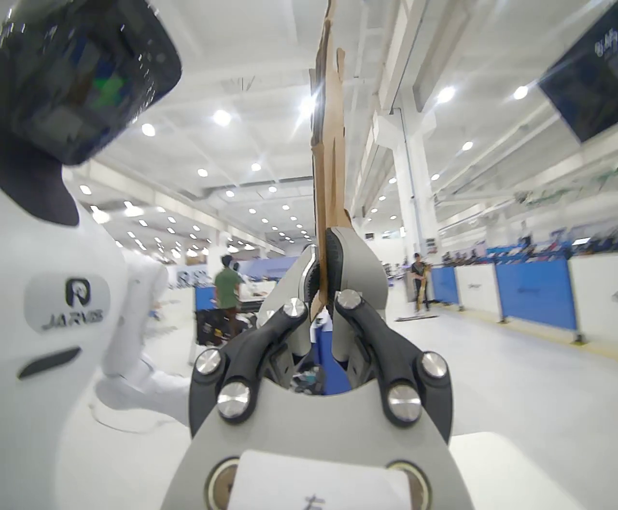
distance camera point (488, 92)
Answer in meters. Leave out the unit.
3.4

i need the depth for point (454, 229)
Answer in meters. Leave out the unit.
5.9

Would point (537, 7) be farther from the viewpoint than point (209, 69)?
No

